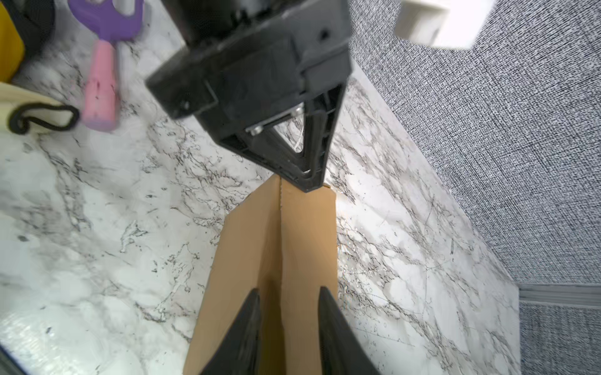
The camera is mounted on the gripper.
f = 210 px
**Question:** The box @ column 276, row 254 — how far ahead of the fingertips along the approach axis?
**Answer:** 0.030 meters or so.

